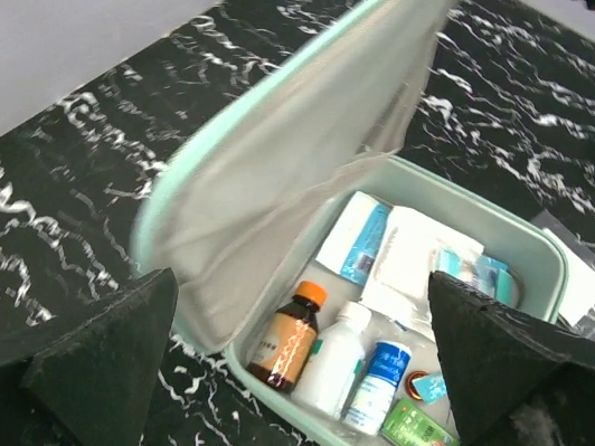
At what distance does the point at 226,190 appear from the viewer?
173 mm

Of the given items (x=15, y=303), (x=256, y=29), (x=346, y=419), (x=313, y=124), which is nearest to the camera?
(x=313, y=124)

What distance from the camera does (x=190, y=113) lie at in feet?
1.826

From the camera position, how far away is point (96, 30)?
0.542 meters

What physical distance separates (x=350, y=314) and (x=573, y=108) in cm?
42.5

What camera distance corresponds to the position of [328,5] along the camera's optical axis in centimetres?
65.3

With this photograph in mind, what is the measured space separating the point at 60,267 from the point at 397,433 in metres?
0.372

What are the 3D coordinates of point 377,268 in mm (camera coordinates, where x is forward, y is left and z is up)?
(418, -77, -44)

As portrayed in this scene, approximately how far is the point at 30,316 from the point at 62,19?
0.335 metres

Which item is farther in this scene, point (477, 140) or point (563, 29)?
point (563, 29)

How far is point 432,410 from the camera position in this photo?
388 mm

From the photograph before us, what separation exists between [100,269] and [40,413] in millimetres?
419

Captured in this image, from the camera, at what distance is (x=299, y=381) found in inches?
14.79

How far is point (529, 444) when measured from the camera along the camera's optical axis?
0.081m

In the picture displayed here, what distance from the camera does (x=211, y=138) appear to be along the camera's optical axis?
0.147 metres

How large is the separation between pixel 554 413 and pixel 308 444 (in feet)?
1.165

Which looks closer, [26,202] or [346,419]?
[346,419]

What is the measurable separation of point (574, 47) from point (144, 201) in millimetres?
627

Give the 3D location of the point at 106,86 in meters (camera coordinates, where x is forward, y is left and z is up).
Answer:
(0.576, 0.251, 0.180)

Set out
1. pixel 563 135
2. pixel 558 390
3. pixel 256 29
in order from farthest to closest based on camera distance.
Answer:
pixel 256 29 → pixel 563 135 → pixel 558 390

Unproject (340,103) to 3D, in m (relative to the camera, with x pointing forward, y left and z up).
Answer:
(0.233, -0.023, 0.064)

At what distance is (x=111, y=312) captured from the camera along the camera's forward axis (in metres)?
0.103

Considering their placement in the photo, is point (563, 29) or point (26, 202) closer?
point (26, 202)
